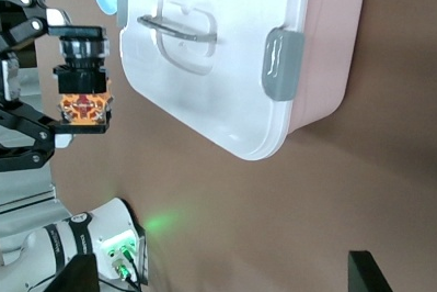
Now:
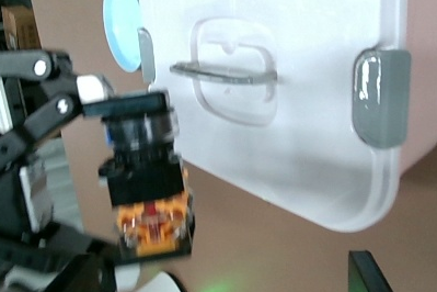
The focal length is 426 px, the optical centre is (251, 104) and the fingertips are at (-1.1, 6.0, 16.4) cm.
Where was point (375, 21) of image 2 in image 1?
[283, 8]
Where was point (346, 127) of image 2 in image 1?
[257, 83]
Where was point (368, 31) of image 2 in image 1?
[278, 15]
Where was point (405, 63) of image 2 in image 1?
[300, 42]
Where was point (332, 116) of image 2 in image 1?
[249, 74]
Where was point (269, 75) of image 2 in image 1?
[212, 36]
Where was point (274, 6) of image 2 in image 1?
out of view
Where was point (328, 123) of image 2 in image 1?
[246, 78]
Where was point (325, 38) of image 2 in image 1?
[251, 15]
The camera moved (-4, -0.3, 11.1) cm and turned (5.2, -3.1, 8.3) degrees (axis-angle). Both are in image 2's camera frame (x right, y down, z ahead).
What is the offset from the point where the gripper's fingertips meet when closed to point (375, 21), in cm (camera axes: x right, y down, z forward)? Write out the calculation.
Match in image 1: (283, 8)
Lens distortion: small
With the camera's turn undone = (283, 8) rotated by (-5.2, 3.1, -8.3) degrees = (294, 42)
Disparity in x = 294 - 375 = -81 px
Pixels from centre = 294 - 251 = 43 px
Depth = (focal length · move right - pixels from centre · move ahead) / disparity = (426 · (-4) - 43 · 11.1) / (-81) = (-1704 - 477.3) / (-81) = -2181.3 / (-81) = 26.9 cm
Right of the camera = (x - centre x) · depth / focal length = (375 - 251) · 26.9 / 426 = 7.8 cm
Down from the camera = (y - centre y) · depth / focal length = (21 - 104) · 26.9 / 426 = -5.2 cm
Offset = (right, down, depth) - fingertips = (7.8, -5.2, 26.9) - (-1.1, 6.0, 16.4) = (8.9, -11.2, 10.5) cm
Is that point where the fingertips would close? no
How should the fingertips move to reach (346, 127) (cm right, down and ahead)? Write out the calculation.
Match in image 1: (257, 83)
Lens distortion: small
With the camera's turn undone = (257, 83) rotated by (-5.2, 3.1, -8.3) degrees = (280, 119)
Disparity in x = 280 - 346 = -66 px
Pixels from centre = 280 - 251 = 29 px
Depth = (focal length · move right - pixels from centre · move ahead) / disparity = (426 · (-4) - 29 · 11.1) / (-66) = (-1704 - 321.9) / (-66) = -2025.9 / (-66) = 30.7 cm
Right of the camera = (x - centre x) · depth / focal length = (346 - 251) · 30.7 / 426 = 6.8 cm
Down from the camera = (y - centre y) · depth / focal length = (127 - 104) · 30.7 / 426 = 1.7 cm
Offset = (right, down, depth) - fingertips = (6.8, 1.7, 30.7) - (-1.1, 6.0, 16.4) = (7.9, -4.3, 14.3) cm
Is that point where the fingertips would close? no
